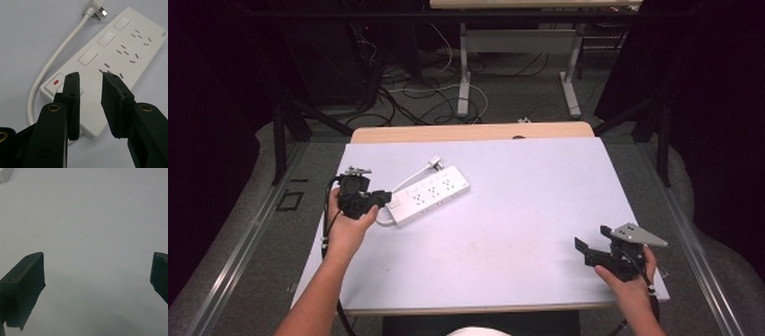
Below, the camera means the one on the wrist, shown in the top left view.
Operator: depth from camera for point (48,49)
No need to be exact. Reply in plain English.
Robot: Depth: 23 cm.
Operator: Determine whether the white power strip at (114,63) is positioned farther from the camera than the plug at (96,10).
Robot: no
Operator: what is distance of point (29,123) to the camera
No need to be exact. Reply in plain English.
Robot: It's roughly 17 cm from the lens.
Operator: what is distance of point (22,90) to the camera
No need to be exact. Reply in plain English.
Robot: That's 19 cm.
